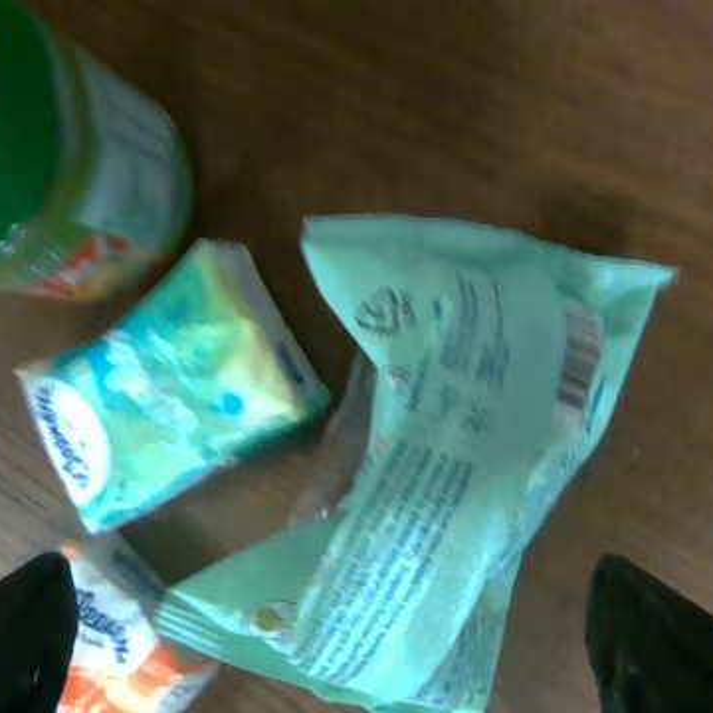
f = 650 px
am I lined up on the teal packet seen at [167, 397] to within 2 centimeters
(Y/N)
N
